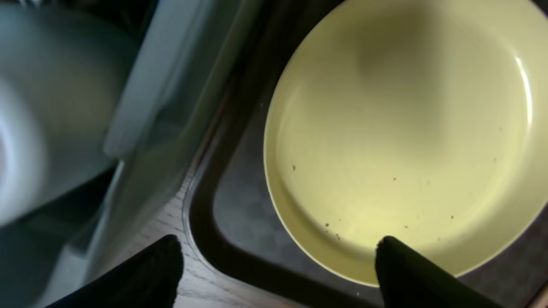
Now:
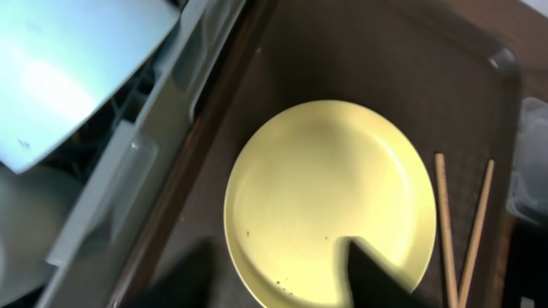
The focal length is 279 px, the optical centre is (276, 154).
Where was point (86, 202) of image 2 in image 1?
[151, 55]
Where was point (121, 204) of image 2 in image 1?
[195, 72]
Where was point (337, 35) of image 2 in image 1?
out of view
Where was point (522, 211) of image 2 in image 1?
out of view
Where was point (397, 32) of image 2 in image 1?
out of view
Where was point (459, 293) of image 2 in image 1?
out of view
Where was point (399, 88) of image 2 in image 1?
out of view
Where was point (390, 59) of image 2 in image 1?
out of view
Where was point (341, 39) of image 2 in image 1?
out of view
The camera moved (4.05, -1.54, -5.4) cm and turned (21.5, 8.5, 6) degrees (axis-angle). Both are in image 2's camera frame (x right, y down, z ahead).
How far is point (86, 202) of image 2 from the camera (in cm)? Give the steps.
Match in image 1: (151, 55)
Lens distortion: small
With the camera's turn undone = (151, 55) rotated by (-21.5, -8.5, -6) degrees = (101, 176)
Shift in y = 176 - 202 = -26 px
Pixels from centre = 176 - 154 = 22 px
Depth = (focal length * move down - pixels from centre * move ahead) / shift = (279 * (-1.54) - 22 * (-5.4)) / (-26) = (-429.66 - (-118.8)) / (-26) = -310.86 / (-26) = 12.0 cm
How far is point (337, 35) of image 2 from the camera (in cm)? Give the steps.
Match in image 1: out of view, so can't triangulate
Depth by eye ~ 27.3 cm
